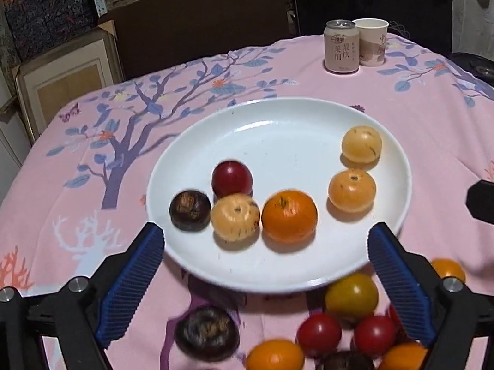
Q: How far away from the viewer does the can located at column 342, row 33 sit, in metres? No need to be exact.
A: 0.45m
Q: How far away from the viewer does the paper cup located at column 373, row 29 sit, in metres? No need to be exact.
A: 0.46m
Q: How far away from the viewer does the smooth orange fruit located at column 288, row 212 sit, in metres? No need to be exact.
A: 0.21m
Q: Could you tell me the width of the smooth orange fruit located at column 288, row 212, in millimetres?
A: 45mm
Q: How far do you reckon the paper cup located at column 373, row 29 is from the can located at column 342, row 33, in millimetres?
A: 66mm
